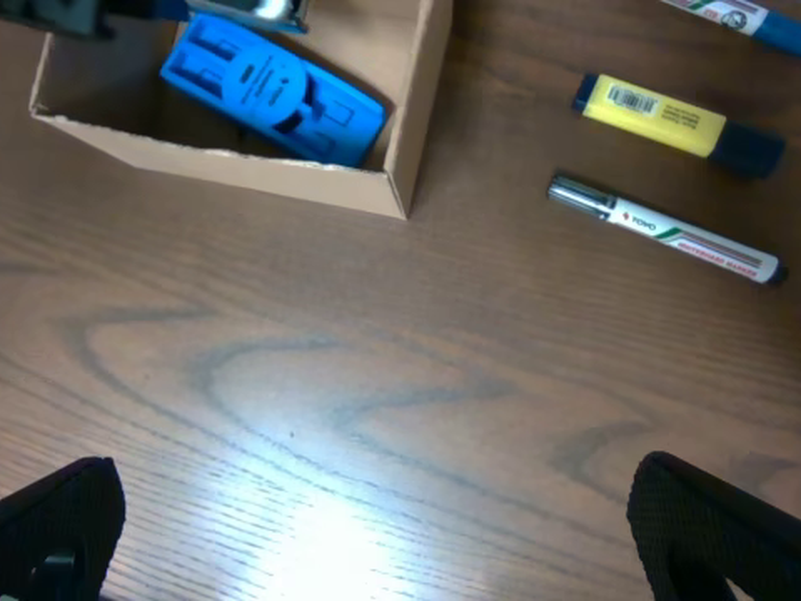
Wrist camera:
Input: What depth does the camera see the black cap at (748, 151) at, in millimetres? Format: JSON
Output: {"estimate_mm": 301}
Input: How far do I need to slide sideways to line up with the black cap at (748, 151), in millimetres? Format: JSON Use signs: + is right.
Output: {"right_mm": 210}
Input: How far is the black cap at (748, 151) displaced vertically from the end effector's aim, in the end effector frame, in millimetres? Format: JSON Use signs: + is down.
Output: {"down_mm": -21}
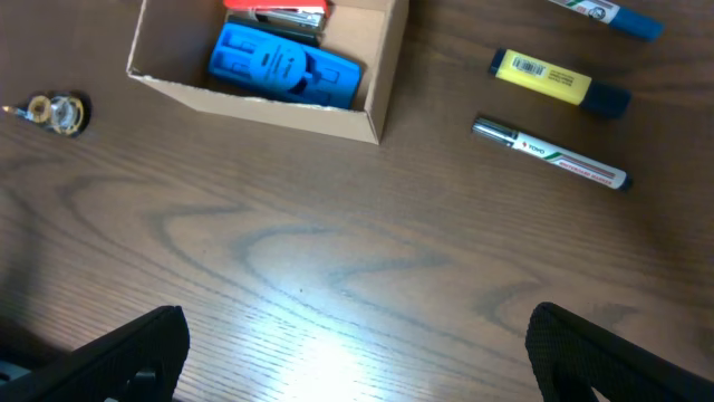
Input: What depth does the camera see the black cap at (606, 101) at, in millimetres? Format: JSON
Output: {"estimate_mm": 301}
Input: How far do I need to slide sideways to line up with the black cap at (606, 101), in millimetres? Format: JSON Use signs: + is right.
Output: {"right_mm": 210}
Input: How far is the black cap at (606, 101) displaced vertically from the end effector's aim, in the end effector frame, in millimetres? Format: JSON Count down as positive.
Output: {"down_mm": -21}
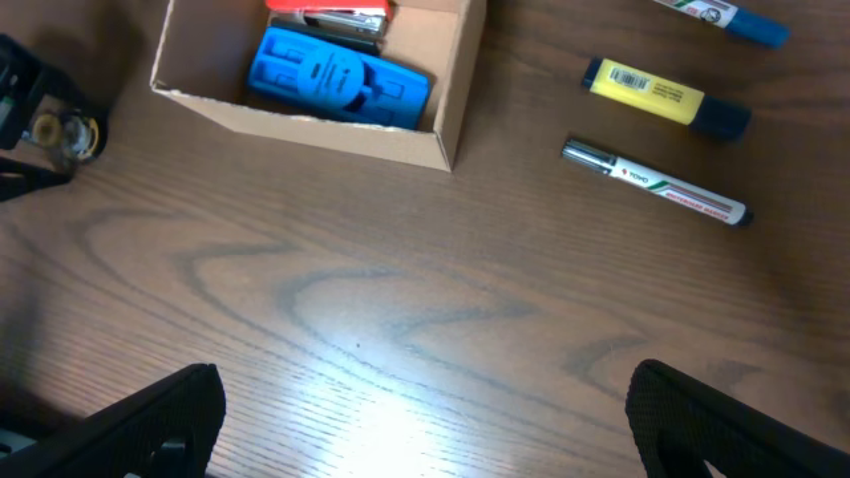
Input: What depth does the camera see the black cap at (721, 120) at, in millimetres? Format: JSON
Output: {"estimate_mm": 301}
Input: How far do I need to slide sideways to line up with the black cap at (721, 120), in millimetres? Format: JSON Positive means right.
Output: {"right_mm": 210}
Input: How far is the black cap at (721, 120) displaced vertically from the end effector's aim, in the end effector frame, in millimetres? Format: JSON Use signs: + is down.
Output: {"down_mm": -21}
